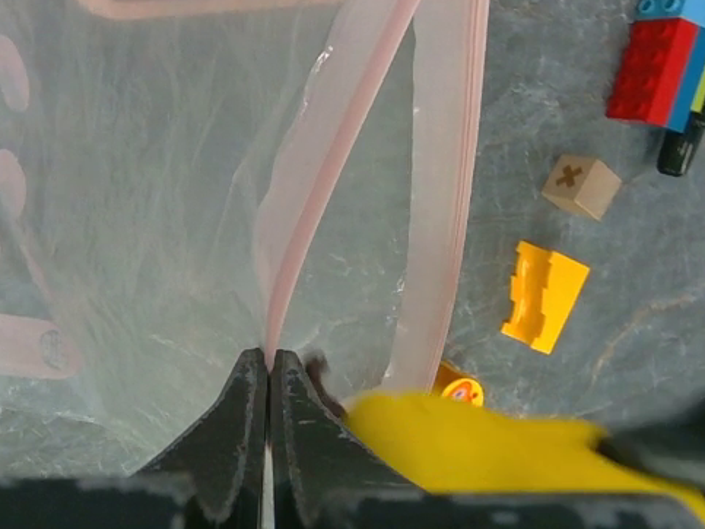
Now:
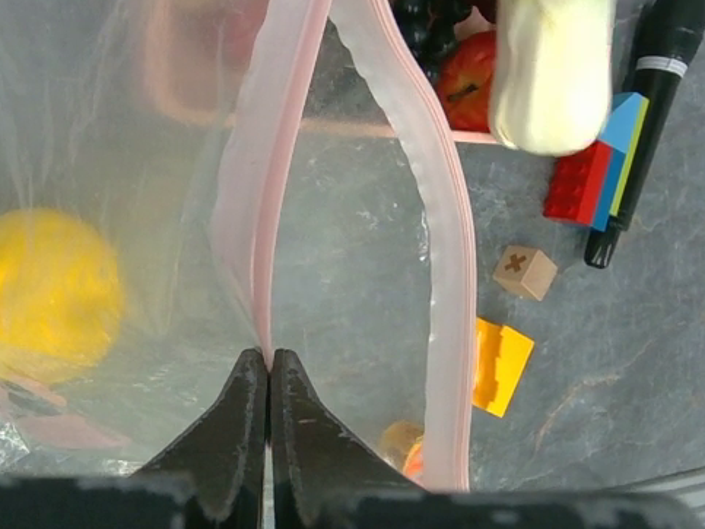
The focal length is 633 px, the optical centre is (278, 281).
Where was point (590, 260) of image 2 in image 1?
[664, 167]
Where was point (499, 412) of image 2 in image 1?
[546, 348]
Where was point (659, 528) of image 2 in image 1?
on the gripper
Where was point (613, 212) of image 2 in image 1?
[696, 107]
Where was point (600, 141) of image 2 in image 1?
[682, 18]
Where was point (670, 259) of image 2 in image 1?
out of view
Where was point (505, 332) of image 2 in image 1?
[555, 259]
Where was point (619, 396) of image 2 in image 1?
[694, 319]
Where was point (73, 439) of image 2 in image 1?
[59, 398]
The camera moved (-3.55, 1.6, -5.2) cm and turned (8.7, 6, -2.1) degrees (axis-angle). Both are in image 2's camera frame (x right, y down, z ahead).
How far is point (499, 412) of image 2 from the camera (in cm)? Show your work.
Match in image 1: (546, 348)
Lens distortion: small
With the camera's turn undone = (546, 348) rotated by (-8.7, -6, 2.1) degrees = (473, 452)
Shift in y = 452 - 412 = 40 px
Pixels from centre = 452 - 281 = 171 px
Depth = (focal length · move down - pixels from centre · move ahead) / shift = (633 · 1.6 - 171 · (-5.2)) / 40 = (1012.8 - (-889.2)) / 40 = 1902 / 40 = 47.5 cm
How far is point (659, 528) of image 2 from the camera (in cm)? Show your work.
Match in image 1: it moves with the camera, so can't triangulate
Depth by eye ≈ 3.2 cm
